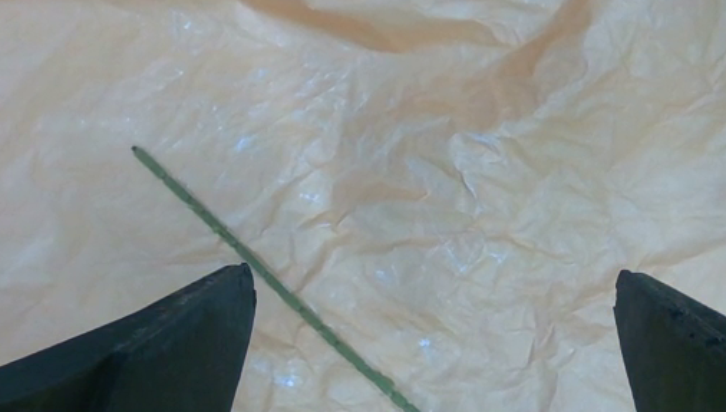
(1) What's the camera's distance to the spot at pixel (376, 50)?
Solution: Roughly 14in.
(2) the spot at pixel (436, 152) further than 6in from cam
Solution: yes
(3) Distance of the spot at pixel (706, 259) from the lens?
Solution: Approximately 14in.
